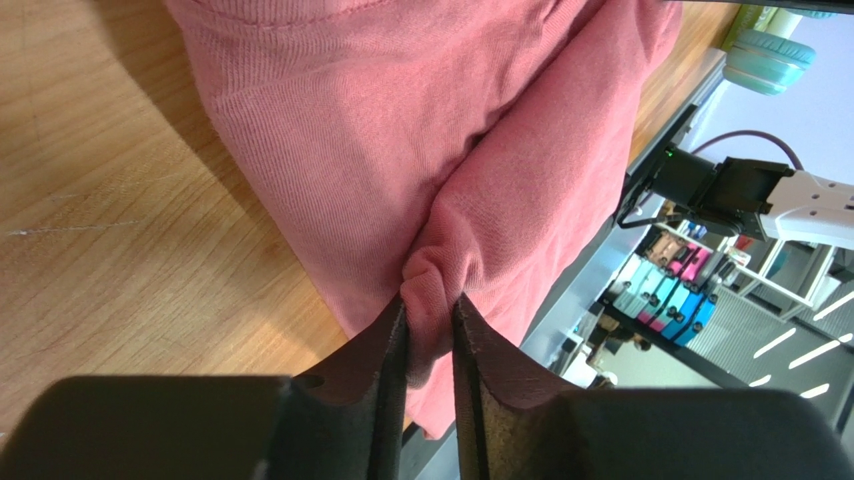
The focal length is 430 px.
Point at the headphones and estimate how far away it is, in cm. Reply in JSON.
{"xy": [769, 61], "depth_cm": 45.0}
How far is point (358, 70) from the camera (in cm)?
10.5
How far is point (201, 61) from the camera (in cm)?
8.1
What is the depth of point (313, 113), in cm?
10.1
